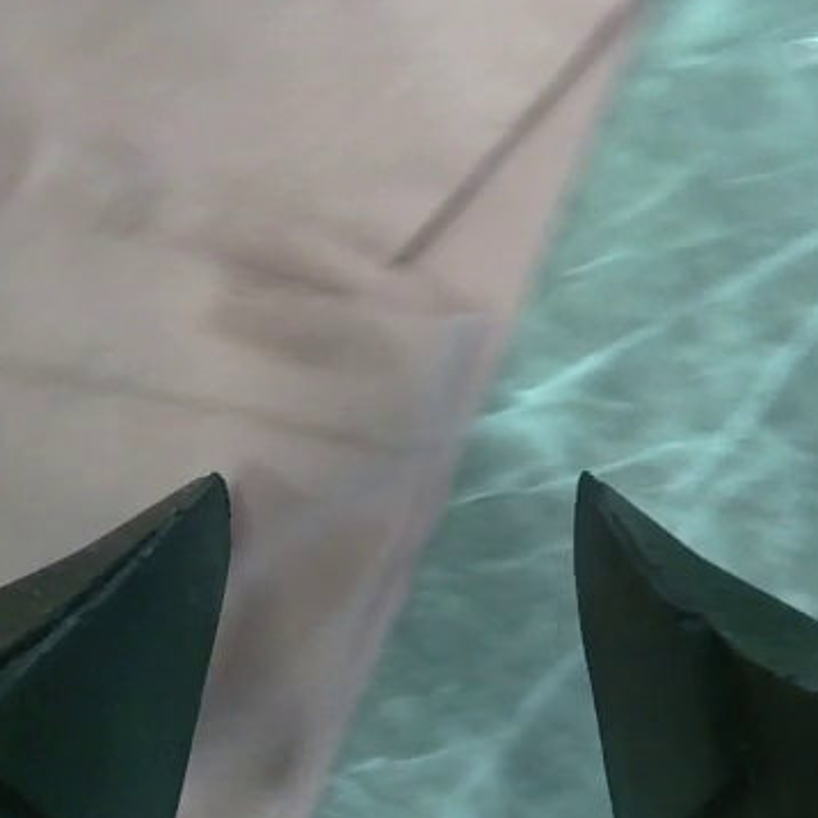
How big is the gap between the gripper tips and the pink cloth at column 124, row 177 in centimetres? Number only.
8.4

